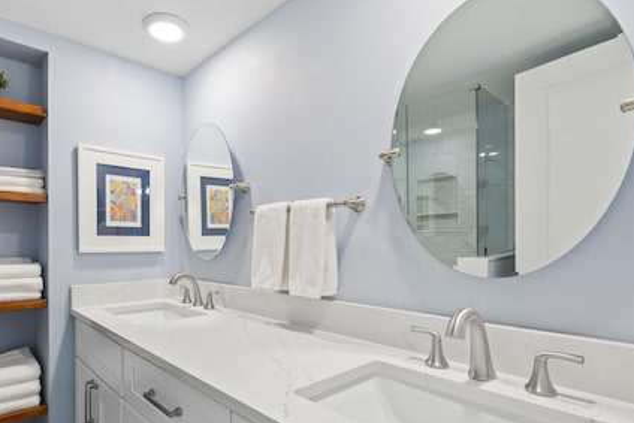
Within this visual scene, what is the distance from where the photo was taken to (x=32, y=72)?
5.92ft

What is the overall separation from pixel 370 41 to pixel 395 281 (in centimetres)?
79

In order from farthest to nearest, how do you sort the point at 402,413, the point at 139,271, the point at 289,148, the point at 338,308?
the point at 139,271 → the point at 289,148 → the point at 338,308 → the point at 402,413

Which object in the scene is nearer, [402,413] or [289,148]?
[402,413]

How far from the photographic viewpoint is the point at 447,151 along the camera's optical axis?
3.72ft

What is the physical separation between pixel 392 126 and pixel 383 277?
1.56ft

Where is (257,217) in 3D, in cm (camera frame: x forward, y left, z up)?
(150, 25, -3)

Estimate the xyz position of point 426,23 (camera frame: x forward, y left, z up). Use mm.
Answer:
(1212, -303, 540)

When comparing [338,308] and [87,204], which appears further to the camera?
[87,204]

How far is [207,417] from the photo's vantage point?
30.6 inches

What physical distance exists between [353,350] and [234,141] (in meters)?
1.16

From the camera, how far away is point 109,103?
1.85m

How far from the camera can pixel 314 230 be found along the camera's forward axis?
1329mm

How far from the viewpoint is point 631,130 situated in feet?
2.90

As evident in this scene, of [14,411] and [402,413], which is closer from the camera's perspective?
[402,413]

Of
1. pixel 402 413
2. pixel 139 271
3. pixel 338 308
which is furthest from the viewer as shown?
pixel 139 271

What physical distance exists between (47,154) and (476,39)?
1.76 m

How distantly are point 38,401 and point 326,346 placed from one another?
55.0 inches

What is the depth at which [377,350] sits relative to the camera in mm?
1112

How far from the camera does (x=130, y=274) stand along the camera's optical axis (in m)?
1.86

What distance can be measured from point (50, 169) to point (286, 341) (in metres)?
1.36

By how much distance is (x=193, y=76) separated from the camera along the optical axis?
2110mm

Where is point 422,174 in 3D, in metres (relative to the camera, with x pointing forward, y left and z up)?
(1.18, -0.29, 0.10)
